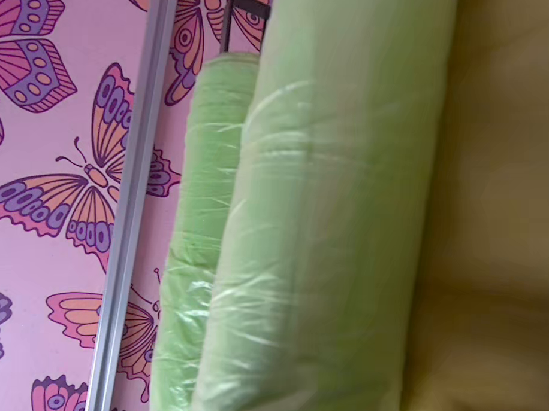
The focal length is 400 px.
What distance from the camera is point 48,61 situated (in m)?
0.517

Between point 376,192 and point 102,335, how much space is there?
0.546 metres

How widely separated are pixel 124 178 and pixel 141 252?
0.099 m

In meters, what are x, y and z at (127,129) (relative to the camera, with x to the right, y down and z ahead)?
(-0.186, -0.089, 0.552)

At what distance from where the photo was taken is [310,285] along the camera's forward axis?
8.0 centimetres

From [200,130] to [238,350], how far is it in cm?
10.7

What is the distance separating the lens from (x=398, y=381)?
0.087 meters

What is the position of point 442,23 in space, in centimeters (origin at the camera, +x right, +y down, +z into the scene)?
(3.8, -3.8, 9.1)

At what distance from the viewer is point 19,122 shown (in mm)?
513

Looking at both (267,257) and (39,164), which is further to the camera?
(39,164)

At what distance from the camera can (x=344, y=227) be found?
82mm

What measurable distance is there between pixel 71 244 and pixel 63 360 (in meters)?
0.148

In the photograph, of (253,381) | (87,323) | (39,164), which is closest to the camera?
(253,381)

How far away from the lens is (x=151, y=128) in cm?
53.8

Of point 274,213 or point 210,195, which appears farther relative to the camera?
point 210,195

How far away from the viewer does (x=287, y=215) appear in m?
0.085

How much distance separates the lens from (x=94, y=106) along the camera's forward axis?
0.537 m

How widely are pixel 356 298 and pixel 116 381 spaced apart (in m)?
0.593

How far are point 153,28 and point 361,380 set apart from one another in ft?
1.734

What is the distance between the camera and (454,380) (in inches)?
3.37

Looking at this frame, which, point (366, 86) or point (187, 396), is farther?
point (187, 396)

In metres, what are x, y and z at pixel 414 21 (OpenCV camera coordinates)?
(0.030, -0.036, 0.088)

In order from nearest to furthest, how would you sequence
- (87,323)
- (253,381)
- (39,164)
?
(253,381), (39,164), (87,323)
